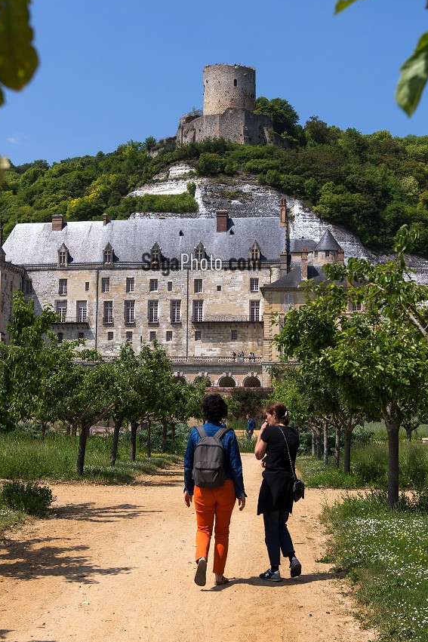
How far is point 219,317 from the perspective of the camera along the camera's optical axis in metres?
70.0

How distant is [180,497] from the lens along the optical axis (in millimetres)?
17238

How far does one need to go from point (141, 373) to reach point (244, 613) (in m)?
17.6

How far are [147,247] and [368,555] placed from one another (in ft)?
213

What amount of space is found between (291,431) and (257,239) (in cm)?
6420

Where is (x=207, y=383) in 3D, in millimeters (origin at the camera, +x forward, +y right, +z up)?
(59384, -451, -4555)

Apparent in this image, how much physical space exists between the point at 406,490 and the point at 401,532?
6.92 m

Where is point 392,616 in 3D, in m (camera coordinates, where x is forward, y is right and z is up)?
(6.46, 1.39, -2.30)

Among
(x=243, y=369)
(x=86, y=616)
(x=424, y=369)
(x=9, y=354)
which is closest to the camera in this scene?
(x=86, y=616)

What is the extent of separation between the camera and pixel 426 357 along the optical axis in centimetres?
884

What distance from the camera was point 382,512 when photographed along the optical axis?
12.0m

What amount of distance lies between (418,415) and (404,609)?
10839 millimetres

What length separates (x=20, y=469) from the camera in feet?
60.2

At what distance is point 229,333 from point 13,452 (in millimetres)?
49650

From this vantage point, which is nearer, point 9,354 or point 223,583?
point 223,583

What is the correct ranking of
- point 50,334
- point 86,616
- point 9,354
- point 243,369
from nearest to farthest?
point 86,616
point 9,354
point 50,334
point 243,369

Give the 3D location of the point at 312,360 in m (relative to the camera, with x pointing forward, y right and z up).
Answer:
(13.01, 1.59, -0.62)

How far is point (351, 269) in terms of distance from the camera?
10.2 meters

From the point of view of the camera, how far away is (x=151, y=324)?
235 feet

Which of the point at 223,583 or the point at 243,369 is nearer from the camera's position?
the point at 223,583

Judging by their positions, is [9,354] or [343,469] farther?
[343,469]

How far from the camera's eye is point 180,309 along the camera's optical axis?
2793 inches

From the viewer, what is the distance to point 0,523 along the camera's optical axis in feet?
36.8
